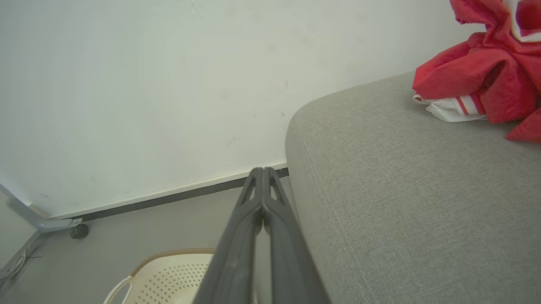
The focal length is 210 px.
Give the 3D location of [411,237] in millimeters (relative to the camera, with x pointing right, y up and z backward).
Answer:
(130, -64, -187)

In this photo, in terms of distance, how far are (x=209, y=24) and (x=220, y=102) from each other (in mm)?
200

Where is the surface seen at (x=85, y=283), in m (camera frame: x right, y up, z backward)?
(-0.624, -0.388, -0.659)

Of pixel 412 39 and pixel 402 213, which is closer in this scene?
pixel 402 213

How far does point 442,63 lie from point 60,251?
1315 mm

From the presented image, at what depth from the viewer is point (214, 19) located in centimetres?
51.1

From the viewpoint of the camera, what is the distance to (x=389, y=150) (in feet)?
0.888

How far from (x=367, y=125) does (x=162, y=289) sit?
60.8 centimetres

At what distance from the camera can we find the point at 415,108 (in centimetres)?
31.5

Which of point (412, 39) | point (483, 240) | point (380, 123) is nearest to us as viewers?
point (483, 240)

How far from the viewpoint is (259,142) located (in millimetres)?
714

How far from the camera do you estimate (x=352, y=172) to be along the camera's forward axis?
27.4 cm

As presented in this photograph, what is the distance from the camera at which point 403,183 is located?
0.749 feet

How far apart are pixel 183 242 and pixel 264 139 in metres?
0.444

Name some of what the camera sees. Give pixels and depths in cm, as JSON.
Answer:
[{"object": "seat", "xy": [401, 189], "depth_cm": 22.3}, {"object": "clothing", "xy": [486, 71], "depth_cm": 20.7}]

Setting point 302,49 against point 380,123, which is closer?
point 380,123

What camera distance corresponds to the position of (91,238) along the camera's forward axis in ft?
2.687

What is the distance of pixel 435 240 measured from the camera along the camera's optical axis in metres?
0.176
